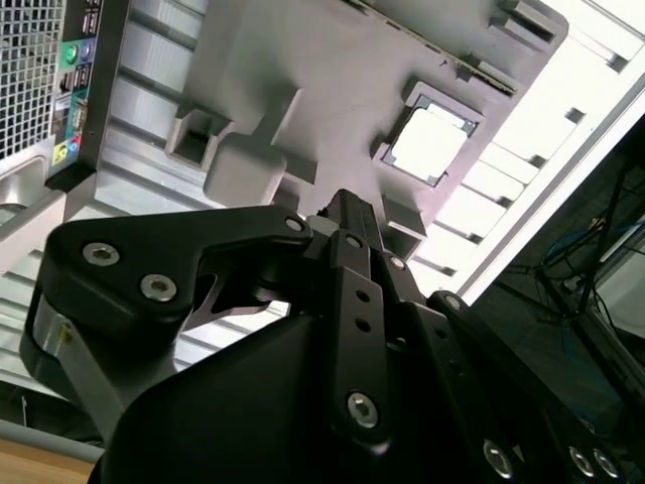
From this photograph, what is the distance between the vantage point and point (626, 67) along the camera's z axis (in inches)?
10.70

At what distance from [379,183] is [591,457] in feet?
0.83

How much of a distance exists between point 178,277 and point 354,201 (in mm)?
94

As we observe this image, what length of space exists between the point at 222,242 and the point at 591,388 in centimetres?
203.8

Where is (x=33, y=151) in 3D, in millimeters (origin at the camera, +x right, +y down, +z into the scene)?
(-178, -54, 245)

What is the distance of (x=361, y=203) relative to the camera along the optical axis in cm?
16.3

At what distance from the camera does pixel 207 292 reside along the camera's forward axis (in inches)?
3.95

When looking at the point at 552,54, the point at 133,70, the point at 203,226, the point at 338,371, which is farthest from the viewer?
the point at 133,70

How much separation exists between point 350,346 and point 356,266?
0.04m

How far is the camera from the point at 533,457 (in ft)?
0.27

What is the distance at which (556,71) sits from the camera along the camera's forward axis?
274mm

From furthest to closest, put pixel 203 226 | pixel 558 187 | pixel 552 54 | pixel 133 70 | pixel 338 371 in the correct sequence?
1. pixel 558 187
2. pixel 133 70
3. pixel 552 54
4. pixel 203 226
5. pixel 338 371

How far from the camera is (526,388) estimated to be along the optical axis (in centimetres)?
9.4

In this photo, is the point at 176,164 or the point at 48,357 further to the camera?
the point at 176,164

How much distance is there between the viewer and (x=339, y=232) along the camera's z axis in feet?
0.41

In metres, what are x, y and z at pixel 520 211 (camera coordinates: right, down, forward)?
(0.167, -0.023, 0.332)

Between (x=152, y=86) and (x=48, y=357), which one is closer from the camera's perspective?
(x=48, y=357)

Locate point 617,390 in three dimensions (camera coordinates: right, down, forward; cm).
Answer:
(66.7, 34.2, 88.8)

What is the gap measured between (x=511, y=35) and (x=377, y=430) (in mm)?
273

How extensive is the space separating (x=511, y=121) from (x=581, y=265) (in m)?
1.18

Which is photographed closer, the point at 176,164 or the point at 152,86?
the point at 152,86

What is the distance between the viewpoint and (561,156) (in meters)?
0.31

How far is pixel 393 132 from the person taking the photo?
296mm
